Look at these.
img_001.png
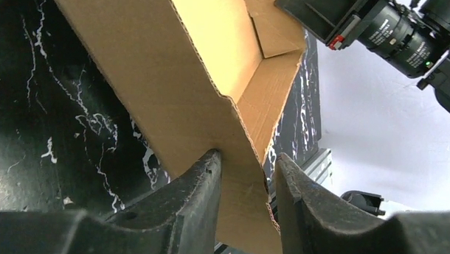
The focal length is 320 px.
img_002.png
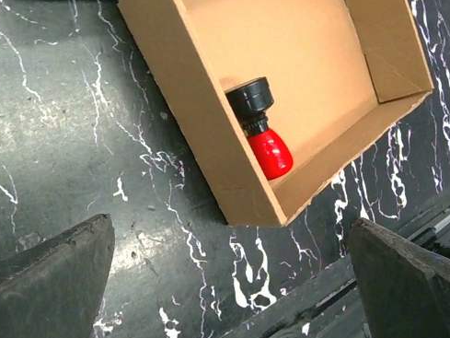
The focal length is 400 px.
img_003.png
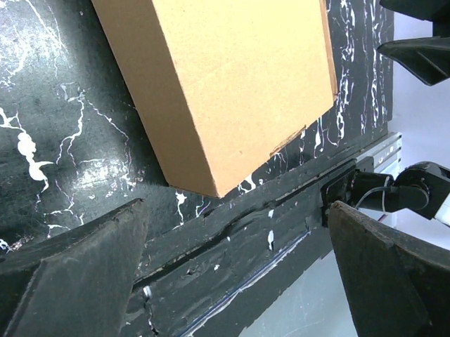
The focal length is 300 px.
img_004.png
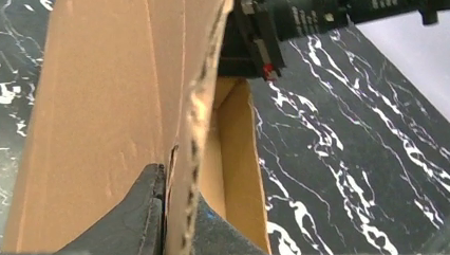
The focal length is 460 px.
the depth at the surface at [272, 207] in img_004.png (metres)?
0.437
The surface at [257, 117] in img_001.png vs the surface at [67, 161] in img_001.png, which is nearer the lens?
surface at [67, 161] in img_001.png
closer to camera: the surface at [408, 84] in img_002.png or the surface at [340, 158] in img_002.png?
surface at [340, 158] in img_002.png
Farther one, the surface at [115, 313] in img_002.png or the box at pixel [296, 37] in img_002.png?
box at pixel [296, 37] in img_002.png
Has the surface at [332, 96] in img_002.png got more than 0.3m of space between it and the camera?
yes
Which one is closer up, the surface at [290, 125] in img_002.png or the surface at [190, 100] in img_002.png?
surface at [190, 100] in img_002.png
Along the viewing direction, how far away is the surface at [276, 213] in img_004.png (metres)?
0.435
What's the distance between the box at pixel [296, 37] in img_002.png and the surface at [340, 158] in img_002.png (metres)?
0.127
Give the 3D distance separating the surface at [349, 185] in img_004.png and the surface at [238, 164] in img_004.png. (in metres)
0.166
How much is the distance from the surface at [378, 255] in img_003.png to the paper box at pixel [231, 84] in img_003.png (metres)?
0.145
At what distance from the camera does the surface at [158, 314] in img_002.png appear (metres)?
0.275
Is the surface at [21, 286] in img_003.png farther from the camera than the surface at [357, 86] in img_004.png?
no
